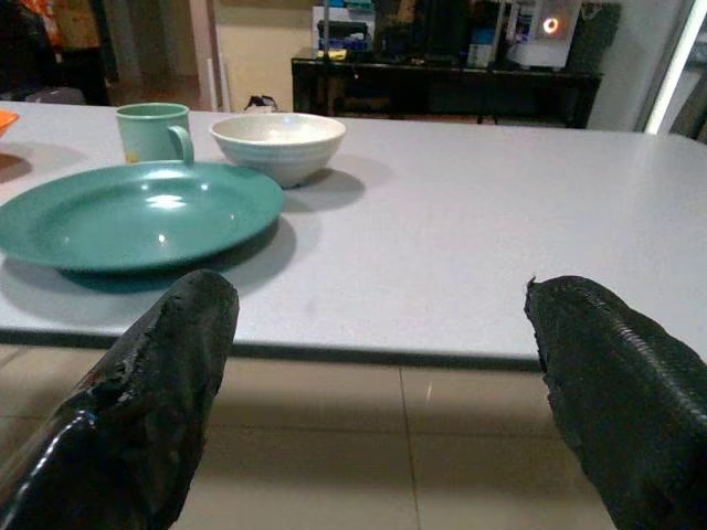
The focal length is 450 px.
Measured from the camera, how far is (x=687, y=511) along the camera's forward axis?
6.0cm

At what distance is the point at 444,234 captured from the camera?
41.6 cm

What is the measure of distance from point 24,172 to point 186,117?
204 mm

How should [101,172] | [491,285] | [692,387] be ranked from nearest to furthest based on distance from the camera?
[692,387] < [491,285] < [101,172]

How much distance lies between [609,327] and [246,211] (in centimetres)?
36.8

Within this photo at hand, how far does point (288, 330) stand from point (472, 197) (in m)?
0.303

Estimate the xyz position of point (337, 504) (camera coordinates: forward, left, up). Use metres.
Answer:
(0.863, 0.026, -0.469)

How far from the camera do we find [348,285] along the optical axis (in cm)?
33.5

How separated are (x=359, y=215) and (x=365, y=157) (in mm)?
196

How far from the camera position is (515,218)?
1.494 feet

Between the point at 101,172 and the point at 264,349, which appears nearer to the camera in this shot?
the point at 264,349

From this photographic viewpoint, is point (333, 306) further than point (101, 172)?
No

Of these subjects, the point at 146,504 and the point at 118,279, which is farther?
the point at 118,279

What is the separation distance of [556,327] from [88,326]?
28.1cm

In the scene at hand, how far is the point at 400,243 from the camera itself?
39.7cm

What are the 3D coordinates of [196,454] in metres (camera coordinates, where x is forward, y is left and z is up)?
(0.075, 0.026, -0.032)

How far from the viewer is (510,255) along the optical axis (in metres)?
0.384

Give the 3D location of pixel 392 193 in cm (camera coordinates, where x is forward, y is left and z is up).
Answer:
(50.2, -4.6, 7.4)

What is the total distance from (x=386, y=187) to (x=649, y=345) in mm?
461

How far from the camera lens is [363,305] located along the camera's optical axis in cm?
31.3

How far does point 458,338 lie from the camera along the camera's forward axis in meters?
0.285

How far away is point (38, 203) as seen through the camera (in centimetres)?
38.4

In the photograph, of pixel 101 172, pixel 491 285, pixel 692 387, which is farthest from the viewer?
pixel 101 172
